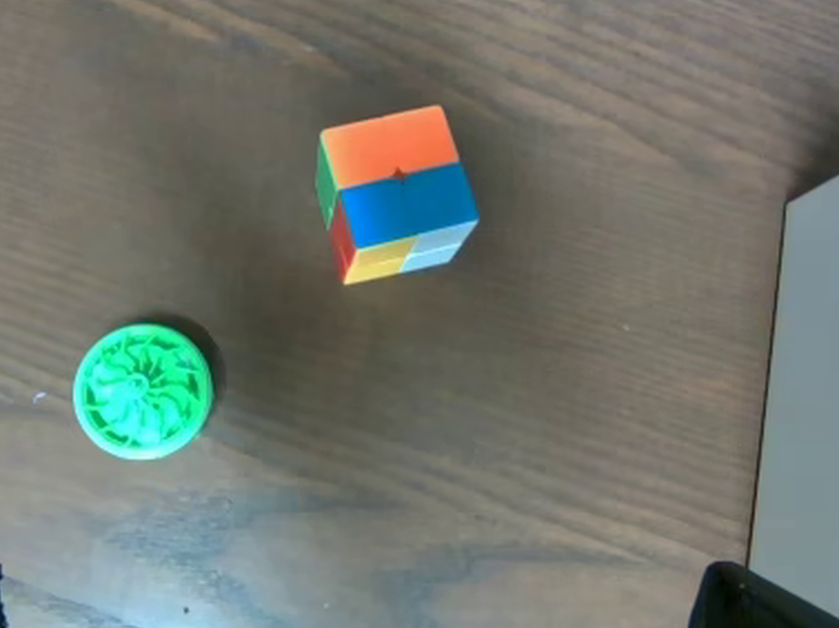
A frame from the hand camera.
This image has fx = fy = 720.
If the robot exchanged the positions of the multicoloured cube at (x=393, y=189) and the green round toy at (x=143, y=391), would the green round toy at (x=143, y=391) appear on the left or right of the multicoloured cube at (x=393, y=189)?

right

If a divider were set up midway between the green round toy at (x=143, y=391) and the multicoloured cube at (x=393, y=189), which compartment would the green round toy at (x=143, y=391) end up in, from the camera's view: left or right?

left

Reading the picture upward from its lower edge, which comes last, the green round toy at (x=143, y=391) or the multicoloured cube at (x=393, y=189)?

the multicoloured cube

